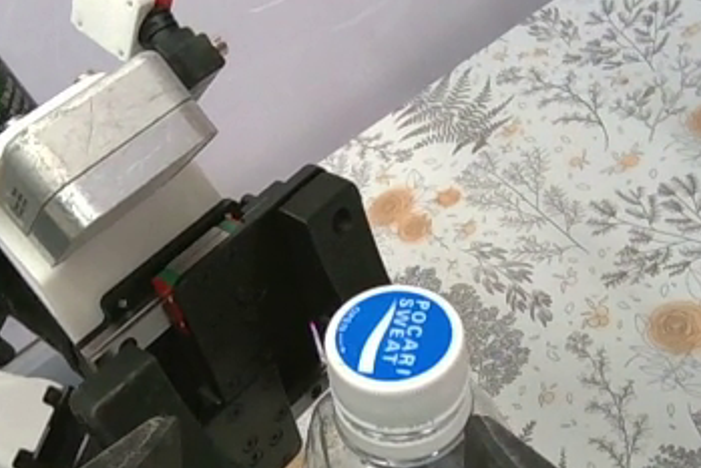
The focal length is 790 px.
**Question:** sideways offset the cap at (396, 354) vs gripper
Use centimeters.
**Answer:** right by 1.5 cm

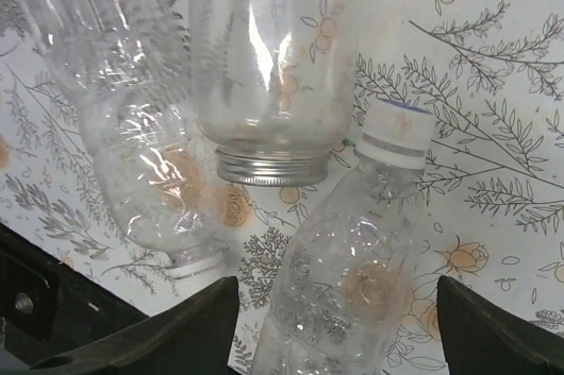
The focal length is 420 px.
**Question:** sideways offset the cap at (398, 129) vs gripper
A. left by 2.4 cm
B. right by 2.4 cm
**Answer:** B.

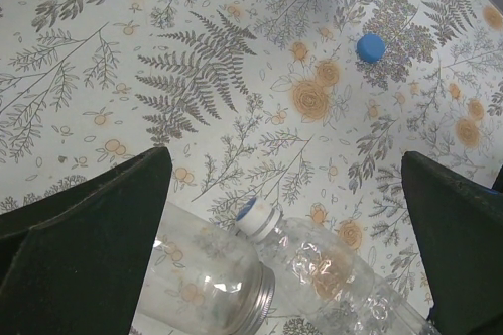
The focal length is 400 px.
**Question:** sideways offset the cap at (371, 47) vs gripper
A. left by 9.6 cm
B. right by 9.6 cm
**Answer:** B.

